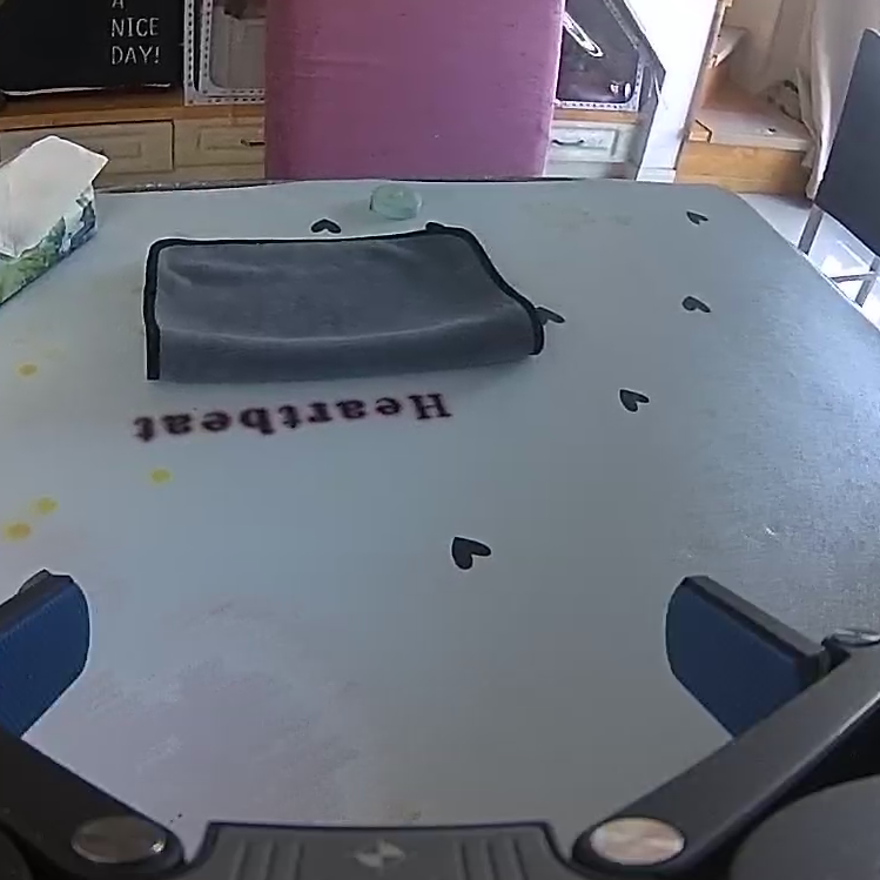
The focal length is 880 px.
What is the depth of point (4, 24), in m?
2.030
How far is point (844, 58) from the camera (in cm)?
265.1
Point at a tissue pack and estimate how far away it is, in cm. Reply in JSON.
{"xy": [17, 220], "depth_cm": 65.7}
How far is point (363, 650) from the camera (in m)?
0.458
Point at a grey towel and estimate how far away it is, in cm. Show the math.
Position in the image: (233, 310)
Edge pixels: (145, 315), (518, 293)
Size in pixels = sqrt((518 - 145)**2 + (315 - 293)**2) = 374 px
True size ~ 29.4 cm
Depth = focal length * true size / size in pixels = 880 * 29.4 / 374 = 69.2 cm
